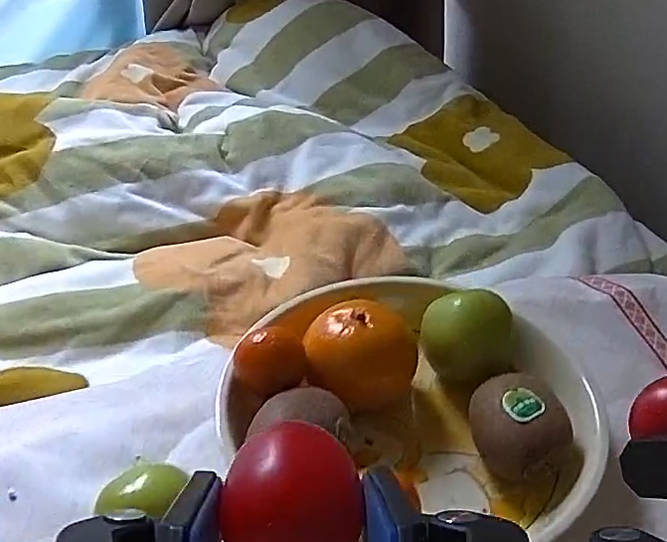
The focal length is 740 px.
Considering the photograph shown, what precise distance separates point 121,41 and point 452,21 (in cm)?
70.0

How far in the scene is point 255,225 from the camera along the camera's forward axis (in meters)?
0.865

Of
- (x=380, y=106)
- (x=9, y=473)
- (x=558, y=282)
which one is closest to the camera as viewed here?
(x=9, y=473)

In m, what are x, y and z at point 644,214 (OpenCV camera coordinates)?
(0.503, -0.096, 1.125)

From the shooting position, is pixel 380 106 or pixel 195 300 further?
pixel 380 106

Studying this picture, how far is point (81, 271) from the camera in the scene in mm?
762

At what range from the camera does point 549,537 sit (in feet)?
1.006

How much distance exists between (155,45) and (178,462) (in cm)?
104.0

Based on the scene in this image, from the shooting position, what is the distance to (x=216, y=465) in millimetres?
373

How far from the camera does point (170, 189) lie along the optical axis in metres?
0.872

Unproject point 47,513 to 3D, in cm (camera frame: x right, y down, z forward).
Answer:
(-14.5, 12.2, 34.4)

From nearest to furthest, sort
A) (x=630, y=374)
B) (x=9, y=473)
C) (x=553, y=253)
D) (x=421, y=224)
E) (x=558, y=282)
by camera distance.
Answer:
(x=9, y=473) → (x=630, y=374) → (x=558, y=282) → (x=553, y=253) → (x=421, y=224)

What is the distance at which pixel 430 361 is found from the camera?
0.414 m

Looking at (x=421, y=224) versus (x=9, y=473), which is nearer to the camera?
(x=9, y=473)

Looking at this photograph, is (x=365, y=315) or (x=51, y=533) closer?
(x=51, y=533)

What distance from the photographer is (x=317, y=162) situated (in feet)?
3.021

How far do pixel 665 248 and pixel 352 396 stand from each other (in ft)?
1.900

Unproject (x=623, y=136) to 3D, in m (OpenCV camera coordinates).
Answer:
(0.472, -0.222, 1.132)

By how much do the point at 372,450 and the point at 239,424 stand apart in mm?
72

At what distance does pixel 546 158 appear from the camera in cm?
93.7

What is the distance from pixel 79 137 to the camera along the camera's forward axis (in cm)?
89.8

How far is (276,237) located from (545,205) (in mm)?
322

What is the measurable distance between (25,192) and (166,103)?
312mm
